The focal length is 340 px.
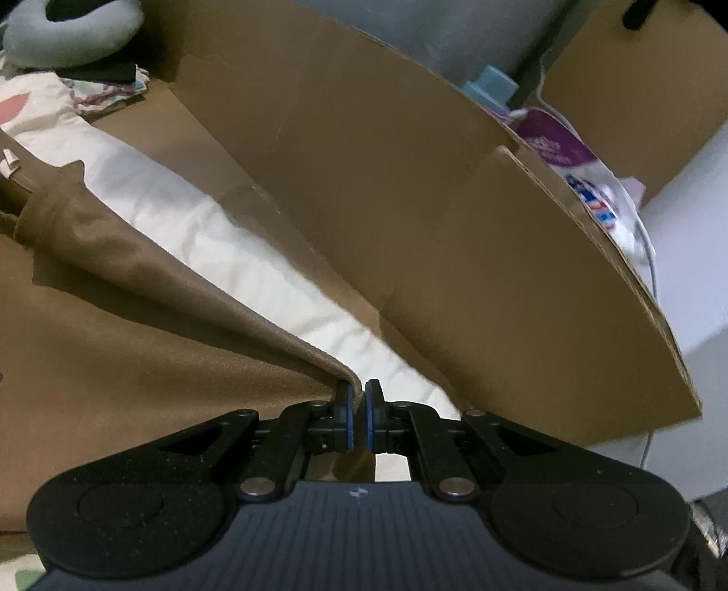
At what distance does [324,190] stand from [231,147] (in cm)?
17.5

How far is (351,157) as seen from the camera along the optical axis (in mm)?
274

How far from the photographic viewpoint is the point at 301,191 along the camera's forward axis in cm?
33.5

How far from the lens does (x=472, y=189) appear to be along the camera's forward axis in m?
0.195

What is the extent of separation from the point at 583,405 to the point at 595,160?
19.3 cm

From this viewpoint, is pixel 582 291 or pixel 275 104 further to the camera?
pixel 275 104

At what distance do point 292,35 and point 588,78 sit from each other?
1.300 ft

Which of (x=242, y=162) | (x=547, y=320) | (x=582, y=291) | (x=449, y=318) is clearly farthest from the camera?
(x=242, y=162)

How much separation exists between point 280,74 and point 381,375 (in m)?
0.314

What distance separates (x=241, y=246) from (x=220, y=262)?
1.16 inches

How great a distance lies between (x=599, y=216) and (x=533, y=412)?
0.171 metres

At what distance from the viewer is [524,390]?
0.248 meters

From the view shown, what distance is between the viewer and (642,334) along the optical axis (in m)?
0.153

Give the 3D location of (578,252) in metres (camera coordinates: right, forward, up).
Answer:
(0.126, 0.165, 0.034)

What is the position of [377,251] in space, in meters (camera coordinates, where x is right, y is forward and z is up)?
(0.014, 0.304, 0.055)

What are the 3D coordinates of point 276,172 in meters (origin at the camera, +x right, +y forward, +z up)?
(-0.096, 0.347, 0.155)

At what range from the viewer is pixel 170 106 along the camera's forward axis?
1.303 ft

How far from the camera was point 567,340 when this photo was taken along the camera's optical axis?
0.198 meters

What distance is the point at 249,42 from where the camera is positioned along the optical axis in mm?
277

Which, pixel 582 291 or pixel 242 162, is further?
pixel 242 162

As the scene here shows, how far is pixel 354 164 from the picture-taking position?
10.87 inches

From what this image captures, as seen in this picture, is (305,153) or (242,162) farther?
(242,162)

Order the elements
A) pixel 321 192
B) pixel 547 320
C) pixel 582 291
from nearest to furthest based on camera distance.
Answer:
pixel 582 291, pixel 547 320, pixel 321 192
